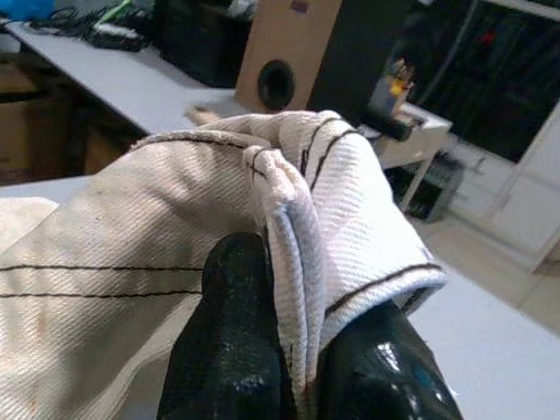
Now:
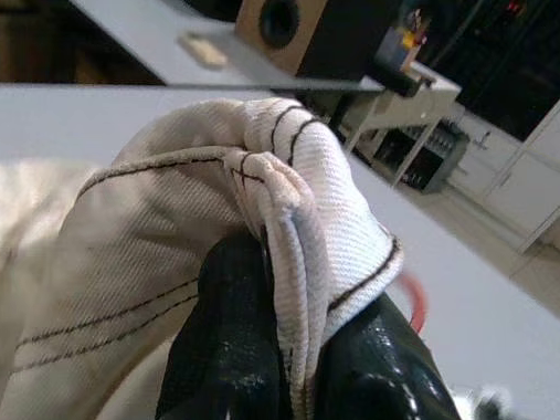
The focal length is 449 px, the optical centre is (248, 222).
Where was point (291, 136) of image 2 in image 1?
on the gripper
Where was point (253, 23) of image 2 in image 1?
[252, 89]
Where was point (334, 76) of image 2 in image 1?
hidden
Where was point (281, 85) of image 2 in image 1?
hidden
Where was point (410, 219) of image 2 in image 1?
hidden
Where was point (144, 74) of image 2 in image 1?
hidden
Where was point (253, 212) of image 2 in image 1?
on the gripper
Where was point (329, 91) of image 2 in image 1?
hidden
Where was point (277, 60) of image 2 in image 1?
hidden
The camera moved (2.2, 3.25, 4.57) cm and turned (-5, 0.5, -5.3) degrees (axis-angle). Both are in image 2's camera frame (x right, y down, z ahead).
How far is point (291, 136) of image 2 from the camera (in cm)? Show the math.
Match in image 1: it moves with the camera, so can't triangulate
Depth ≈ 7.7 cm
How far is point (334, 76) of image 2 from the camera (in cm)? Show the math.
Match in image 1: hidden, so can't triangulate
Depth ≈ 98.3 cm
